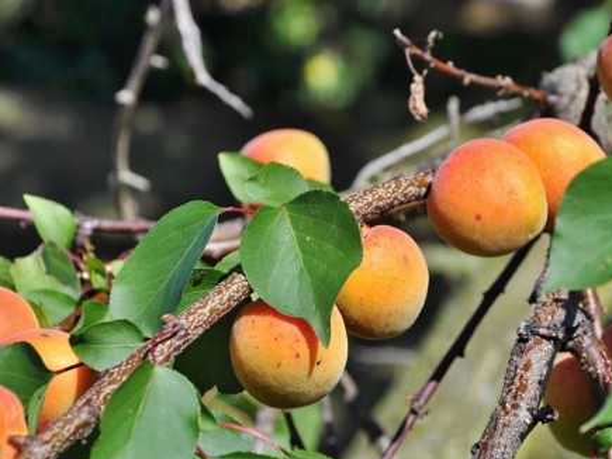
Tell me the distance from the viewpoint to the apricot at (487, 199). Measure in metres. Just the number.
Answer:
0.627
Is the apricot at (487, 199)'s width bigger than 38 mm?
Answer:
Yes.
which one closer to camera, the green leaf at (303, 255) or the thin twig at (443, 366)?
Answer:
green leaf
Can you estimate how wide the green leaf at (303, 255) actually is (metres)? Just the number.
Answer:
0.047
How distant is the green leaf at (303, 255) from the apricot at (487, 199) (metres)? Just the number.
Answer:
0.083
